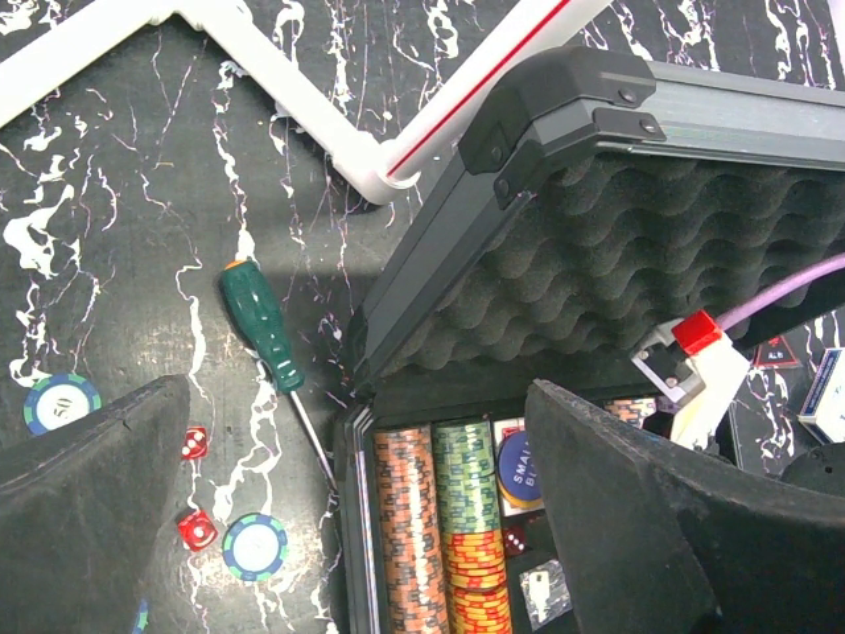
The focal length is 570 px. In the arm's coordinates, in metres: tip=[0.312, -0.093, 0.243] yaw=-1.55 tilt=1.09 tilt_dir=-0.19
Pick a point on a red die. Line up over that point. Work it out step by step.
Red die: at (197, 527)
Spot straight below the gripper: (223, 409)
Offset right in the picture ≈ -0.013 m
Offset up in the picture ≈ -0.070 m
Picture right, in the arm's axes = (cos(yaw), sin(yaw)) = (cos(-1.55), sin(-1.55)) = (0.021, -1.000)
Picture up, in the arm's axes = (-sin(yaw), cos(yaw)) = (1.000, 0.021)
Move = offset right × picture right + offset up × picture up = -0.013 × (0.021, -1.000) + (-0.070) × (1.000, 0.021) = (-0.070, 0.012) m
Target = tip + move = (0.312, -0.093) + (-0.070, 0.012) = (0.242, -0.081) m
Distance to move = √((-0.070)² + 0.012²) = 0.071 m
Lined up before moving (within 0.02 m)? 0.071 ≥ 0.02, so no
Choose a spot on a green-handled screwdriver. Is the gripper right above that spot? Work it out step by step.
Green-handled screwdriver: at (255, 307)
Spot straight below the gripper: (223, 409)
Offset right in the picture ≈ 0.013 m
Offset up in the picture ≈ 0.062 m
Picture right, in the arm's axes = (cos(yaw), sin(yaw)) = (cos(-1.55), sin(-1.55)) = (0.021, -1.000)
Picture up, in the arm's axes = (-sin(yaw), cos(yaw)) = (1.000, 0.021)
Move = offset right × picture right + offset up × picture up = 0.013 × (0.021, -1.000) + 0.062 × (1.000, 0.021) = (0.062, -0.012) m
Target = tip + move = (0.312, -0.093) + (0.062, -0.012) = (0.374, -0.105) m
Distance to move = √(0.062² + (-0.012)²) = 0.063 m
Lined up (within 0.02 m)? 0.063 ≥ 0.02, so no
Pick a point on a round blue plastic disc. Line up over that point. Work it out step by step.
Round blue plastic disc: at (64, 396)
Spot straight below the gripper: (223, 409)
Offset right in the picture ≈ -0.091 m
Offset up in the picture ≈ 0.006 m
Picture right, in the arm's axes = (cos(yaw), sin(yaw)) = (cos(-1.55), sin(-1.55)) = (0.021, -1.000)
Picture up, in the arm's axes = (-sin(yaw), cos(yaw)) = (1.000, 0.021)
Move = offset right × picture right + offset up × picture up = -0.091 × (0.021, -1.000) + 0.006 × (1.000, 0.021) = (0.004, 0.091) m
Target = tip + move = (0.312, -0.093) + (0.004, 0.091) = (0.316, -0.002) m
Distance to move = √(0.004² + 0.091²) = 0.091 m
Lined up before moving (within 0.02 m)? 0.091 ≥ 0.02, so no
